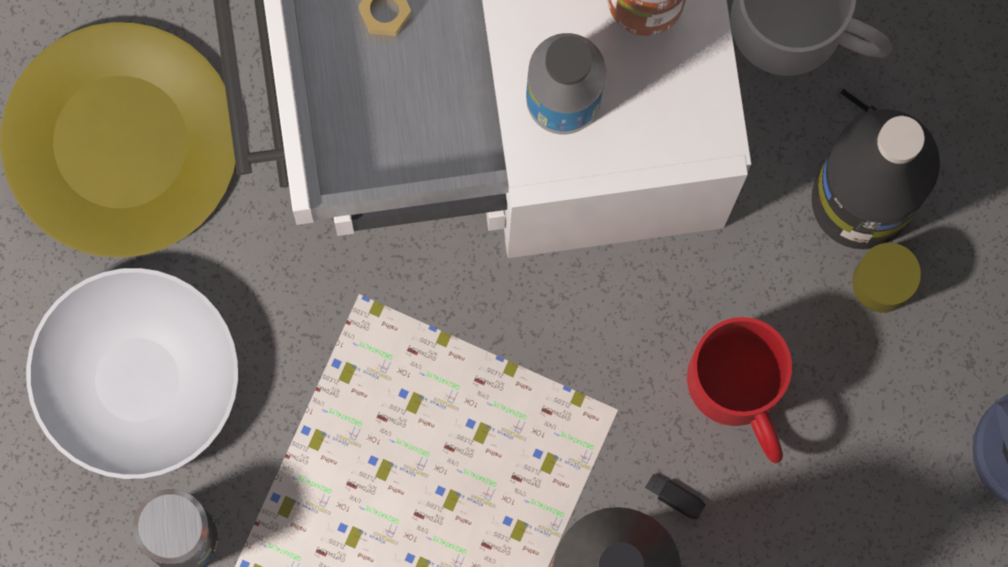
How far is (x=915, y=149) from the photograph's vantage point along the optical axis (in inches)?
118.90

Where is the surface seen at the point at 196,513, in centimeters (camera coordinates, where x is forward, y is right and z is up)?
(315.4, -21.7, -16.3)

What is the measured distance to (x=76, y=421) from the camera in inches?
129.08

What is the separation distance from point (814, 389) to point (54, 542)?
572 millimetres

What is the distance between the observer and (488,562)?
3285mm

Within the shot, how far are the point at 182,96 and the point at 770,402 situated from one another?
49.6cm

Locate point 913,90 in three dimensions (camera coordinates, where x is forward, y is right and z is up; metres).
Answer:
(3.330, 0.305, 0.144)

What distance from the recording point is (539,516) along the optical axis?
10.792ft

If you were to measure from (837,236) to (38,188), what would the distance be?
0.591 metres

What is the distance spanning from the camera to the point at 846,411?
3.301 meters

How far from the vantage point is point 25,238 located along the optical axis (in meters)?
3.311

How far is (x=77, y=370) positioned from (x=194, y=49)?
25.3 centimetres

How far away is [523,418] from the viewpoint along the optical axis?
3298 mm

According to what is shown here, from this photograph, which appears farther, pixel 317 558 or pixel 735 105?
pixel 317 558

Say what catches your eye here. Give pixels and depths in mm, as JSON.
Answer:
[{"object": "bottle", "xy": [565, 83], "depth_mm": 2894}, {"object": "bowl", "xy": [131, 373], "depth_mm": 3295}]

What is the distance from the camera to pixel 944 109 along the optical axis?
332.8cm
